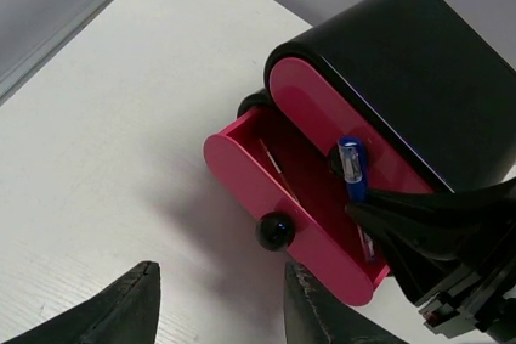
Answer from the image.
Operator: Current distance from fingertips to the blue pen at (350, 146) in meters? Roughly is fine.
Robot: 0.22
